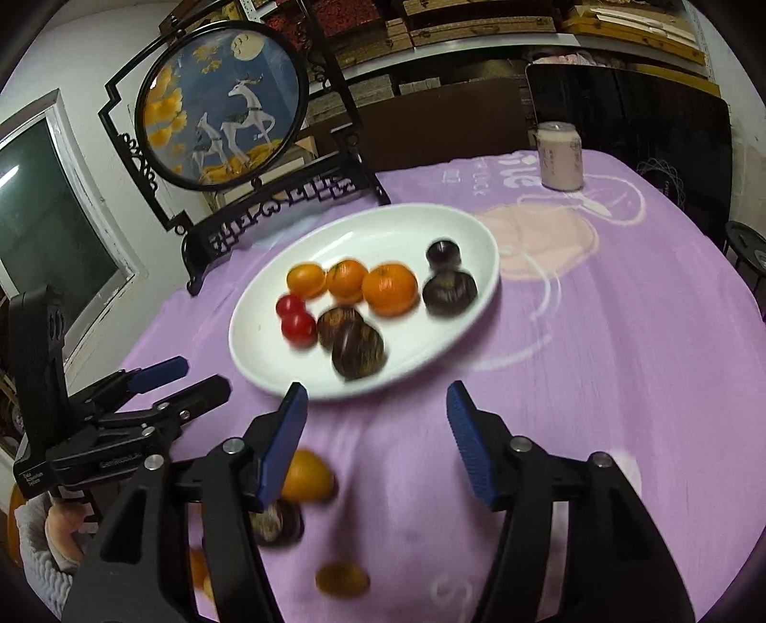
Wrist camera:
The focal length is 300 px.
What gripper opening do I need for the mandarin at (389,286)? 4 cm
Tell me the distance from the viewpoint to the mandarin at (389,286). 22 cm
